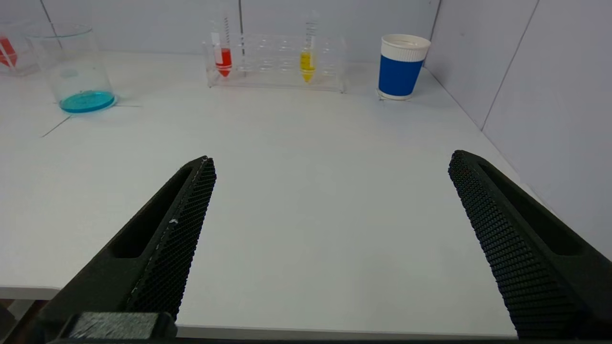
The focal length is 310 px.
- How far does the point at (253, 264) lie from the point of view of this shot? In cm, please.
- Around 25.2 cm.
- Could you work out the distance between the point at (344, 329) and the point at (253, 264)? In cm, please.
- It comes to 8.6 cm.
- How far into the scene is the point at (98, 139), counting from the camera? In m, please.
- The depth is 0.388 m.
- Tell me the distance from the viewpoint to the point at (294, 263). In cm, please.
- I'd say 25.4 cm.
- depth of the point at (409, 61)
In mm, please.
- 478 mm, roughly.
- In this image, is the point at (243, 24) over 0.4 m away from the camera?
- Yes
